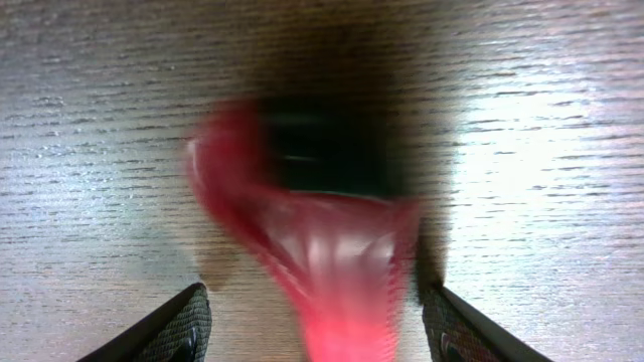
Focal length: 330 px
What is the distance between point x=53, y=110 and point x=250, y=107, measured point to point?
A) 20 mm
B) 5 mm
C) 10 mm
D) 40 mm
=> D)
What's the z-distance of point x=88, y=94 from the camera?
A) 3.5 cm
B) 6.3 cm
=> B)
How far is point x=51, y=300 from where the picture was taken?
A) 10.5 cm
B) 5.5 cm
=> A)
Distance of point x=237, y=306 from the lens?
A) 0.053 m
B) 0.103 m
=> B)
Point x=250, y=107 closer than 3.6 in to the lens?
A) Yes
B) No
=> A)
